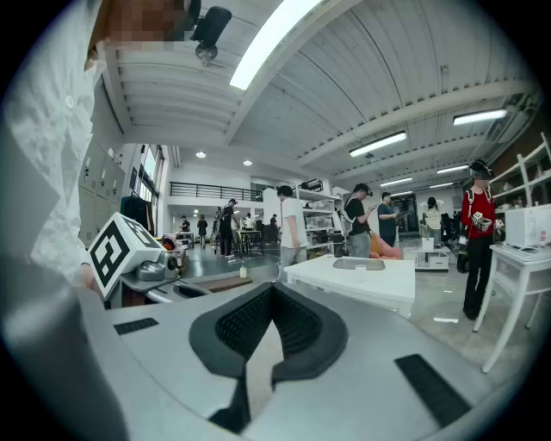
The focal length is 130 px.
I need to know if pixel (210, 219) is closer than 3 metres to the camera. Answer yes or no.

no

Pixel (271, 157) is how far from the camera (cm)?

303.6 centimetres

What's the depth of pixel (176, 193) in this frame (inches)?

253.1 inches

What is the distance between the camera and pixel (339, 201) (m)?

3.861 metres

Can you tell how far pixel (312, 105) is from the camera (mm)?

1670 millimetres

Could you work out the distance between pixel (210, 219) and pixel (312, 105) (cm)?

757.9 centimetres

